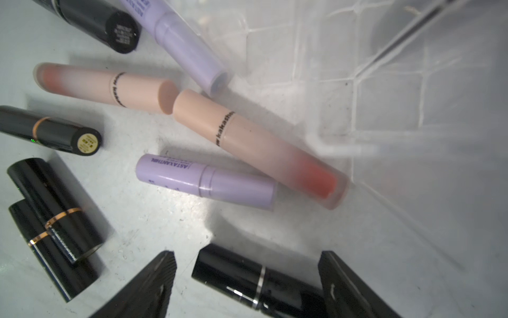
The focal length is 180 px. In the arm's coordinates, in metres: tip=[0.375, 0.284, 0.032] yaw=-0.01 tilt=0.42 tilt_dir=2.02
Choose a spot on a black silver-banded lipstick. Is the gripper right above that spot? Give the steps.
Black silver-banded lipstick: at (234, 275)
Spot straight below the gripper: (252, 244)
Offset right in the image ≈ -0.008 m
Offset up in the image ≈ -0.012 m
Image right, in the arm's axes = (cos(yaw), sin(yaw)) = (cos(-0.01), sin(-0.01)) = (1.000, -0.010)
Image up, in the arm's axes = (-sin(yaw), cos(yaw)) = (0.010, 1.000)
Move = offset right × image right + offset up × image up = -0.008 × (1.000, -0.010) + (-0.012) × (0.010, 1.000) = (-0.008, -0.012) m
Goal = tip + move = (0.375, 0.284) + (-0.008, -0.012) = (0.367, 0.272) m
Distance to move = √((-0.008)² + (-0.012)²) = 0.014 m
Lined up (within 0.02 m)? 0.014 < 0.02, so yes
